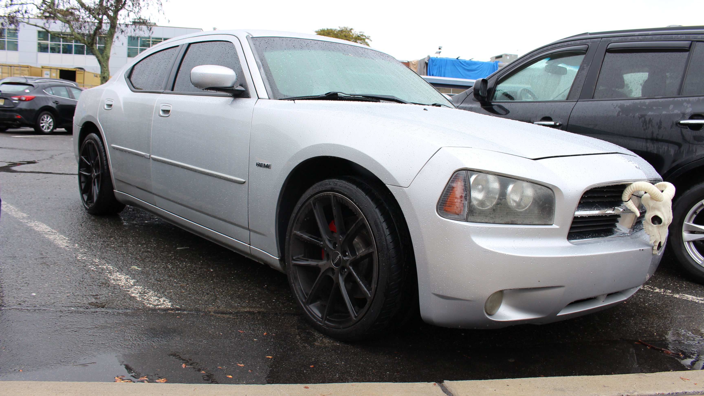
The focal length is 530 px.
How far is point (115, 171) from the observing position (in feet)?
13.7

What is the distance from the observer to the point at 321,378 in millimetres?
2137

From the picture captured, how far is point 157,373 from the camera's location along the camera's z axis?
2.11 metres

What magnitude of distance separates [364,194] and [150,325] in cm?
125

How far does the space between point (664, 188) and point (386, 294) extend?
132 centimetres

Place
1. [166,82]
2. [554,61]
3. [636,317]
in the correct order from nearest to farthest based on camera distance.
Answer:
[636,317]
[166,82]
[554,61]

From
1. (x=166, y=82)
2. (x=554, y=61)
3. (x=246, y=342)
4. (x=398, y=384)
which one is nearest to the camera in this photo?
(x=398, y=384)

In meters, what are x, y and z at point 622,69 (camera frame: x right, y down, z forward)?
(2.03, -0.96, 3.99)

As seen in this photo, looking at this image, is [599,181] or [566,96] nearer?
[599,181]

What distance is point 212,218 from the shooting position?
3141 mm

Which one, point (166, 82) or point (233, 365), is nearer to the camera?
point (233, 365)

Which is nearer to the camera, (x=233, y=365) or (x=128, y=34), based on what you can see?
(x=233, y=365)

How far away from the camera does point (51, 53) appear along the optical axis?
54844 millimetres

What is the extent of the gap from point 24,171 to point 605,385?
7594 millimetres

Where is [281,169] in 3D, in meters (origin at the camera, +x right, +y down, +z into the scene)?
(-0.35, -0.14, 2.64)

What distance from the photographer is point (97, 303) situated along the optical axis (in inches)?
112

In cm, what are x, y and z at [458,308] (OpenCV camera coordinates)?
(42, 44, 210)

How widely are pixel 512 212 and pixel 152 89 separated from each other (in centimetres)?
287

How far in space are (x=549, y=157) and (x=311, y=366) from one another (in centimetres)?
133

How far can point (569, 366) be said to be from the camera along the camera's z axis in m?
2.37

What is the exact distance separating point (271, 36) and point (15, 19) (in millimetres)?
26891

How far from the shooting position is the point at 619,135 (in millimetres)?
3775

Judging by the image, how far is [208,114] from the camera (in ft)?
10.3
